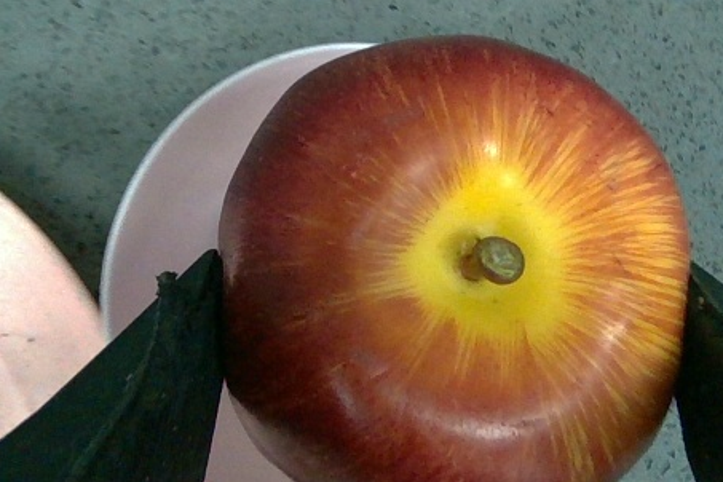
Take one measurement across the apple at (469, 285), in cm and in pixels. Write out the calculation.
Actual size ≈ 6.4 cm
Edges: (225, 285), (687, 285)
Size in the image = 687 - 225 = 462 px
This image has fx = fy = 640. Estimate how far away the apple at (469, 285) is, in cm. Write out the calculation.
Distance from the camera = focal length · actual size / size in the image = 640 · 6.4 / 462 = 8.9 cm
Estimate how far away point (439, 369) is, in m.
0.08
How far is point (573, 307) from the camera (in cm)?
8.2
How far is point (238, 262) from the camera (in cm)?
8.8
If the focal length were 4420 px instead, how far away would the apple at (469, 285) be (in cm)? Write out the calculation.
Distance from the camera = focal length · actual size / size in the image = 4420 · 6.4 / 462 = 61.2 cm
